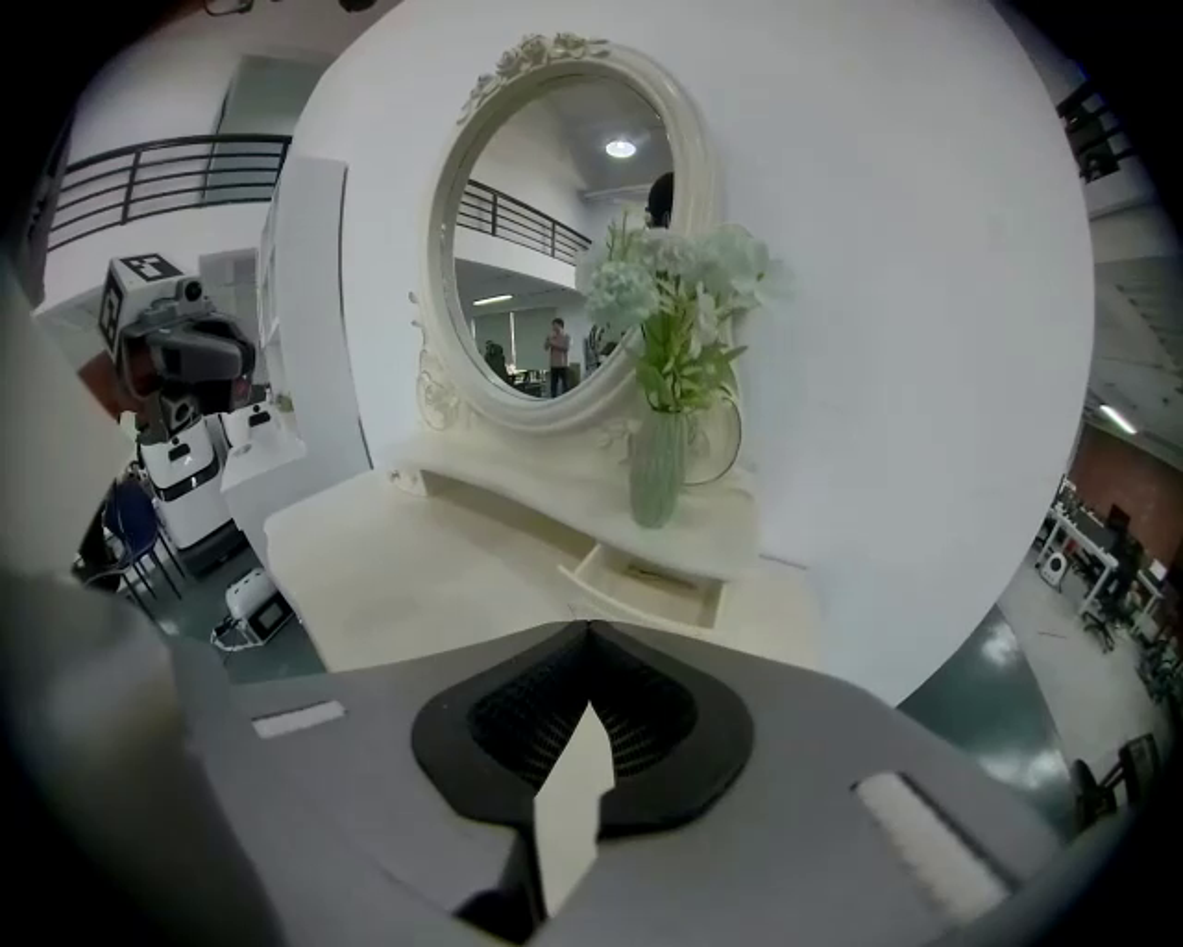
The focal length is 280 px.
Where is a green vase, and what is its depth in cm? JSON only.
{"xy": [658, 444], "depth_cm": 25.4}
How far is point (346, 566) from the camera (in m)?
0.345
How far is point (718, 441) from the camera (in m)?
0.327
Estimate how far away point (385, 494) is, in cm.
53.8
